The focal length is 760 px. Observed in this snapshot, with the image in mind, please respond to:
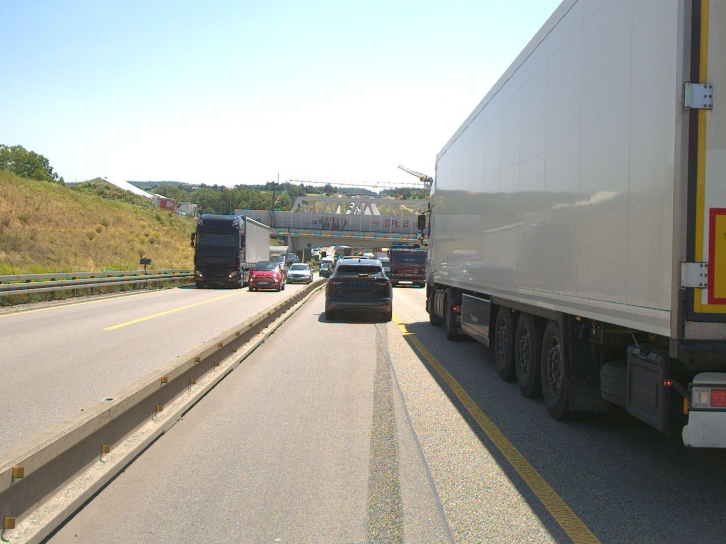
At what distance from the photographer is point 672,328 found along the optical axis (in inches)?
191

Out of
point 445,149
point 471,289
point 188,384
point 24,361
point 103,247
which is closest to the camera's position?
point 188,384

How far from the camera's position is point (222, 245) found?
41.9 m

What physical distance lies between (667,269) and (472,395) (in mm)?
4468

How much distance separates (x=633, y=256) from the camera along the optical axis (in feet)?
18.2

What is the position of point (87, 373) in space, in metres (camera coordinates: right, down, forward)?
(-3.67, 1.29, 10.12)

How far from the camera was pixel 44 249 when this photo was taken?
38.5 metres

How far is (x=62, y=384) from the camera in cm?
930

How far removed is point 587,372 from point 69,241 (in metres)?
42.0

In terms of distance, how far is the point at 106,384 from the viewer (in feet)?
30.4

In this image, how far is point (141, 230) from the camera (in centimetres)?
6806

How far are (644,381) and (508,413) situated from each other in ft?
7.36

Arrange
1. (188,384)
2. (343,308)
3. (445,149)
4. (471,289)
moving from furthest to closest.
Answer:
(343,308) → (445,149) → (471,289) → (188,384)

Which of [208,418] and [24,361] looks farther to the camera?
[24,361]

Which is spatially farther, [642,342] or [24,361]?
[24,361]

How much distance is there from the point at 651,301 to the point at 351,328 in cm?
1309

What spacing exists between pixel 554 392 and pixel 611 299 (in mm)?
2426

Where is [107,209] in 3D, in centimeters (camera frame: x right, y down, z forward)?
(-2162, -507, 6427)

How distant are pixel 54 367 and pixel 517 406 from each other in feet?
21.1

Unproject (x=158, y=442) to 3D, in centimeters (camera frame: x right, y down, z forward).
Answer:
(-172, 136, 638)

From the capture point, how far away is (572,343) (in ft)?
24.4

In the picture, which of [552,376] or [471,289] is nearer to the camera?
[552,376]

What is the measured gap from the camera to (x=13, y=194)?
45.3 m
